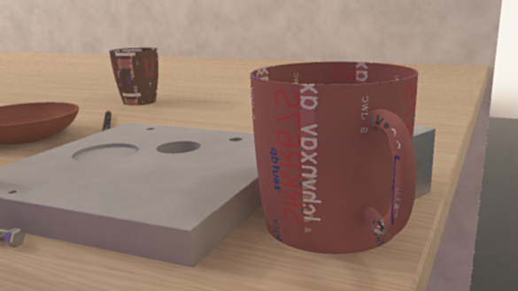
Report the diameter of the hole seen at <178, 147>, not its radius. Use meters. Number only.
0.036
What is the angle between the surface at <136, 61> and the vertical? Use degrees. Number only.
3
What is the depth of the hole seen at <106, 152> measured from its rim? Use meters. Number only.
0.003
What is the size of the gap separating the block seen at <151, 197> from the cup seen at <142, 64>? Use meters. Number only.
0.190
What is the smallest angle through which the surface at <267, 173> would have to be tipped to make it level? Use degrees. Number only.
86
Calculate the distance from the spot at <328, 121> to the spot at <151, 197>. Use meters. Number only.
0.122
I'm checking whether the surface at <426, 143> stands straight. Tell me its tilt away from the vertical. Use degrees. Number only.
0
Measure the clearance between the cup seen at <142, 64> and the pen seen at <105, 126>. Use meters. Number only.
0.062
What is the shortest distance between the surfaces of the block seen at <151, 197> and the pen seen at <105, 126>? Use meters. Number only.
0.044
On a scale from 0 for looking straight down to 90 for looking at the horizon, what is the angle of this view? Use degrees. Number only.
74
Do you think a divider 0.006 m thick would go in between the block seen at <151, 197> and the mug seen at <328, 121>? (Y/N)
Y
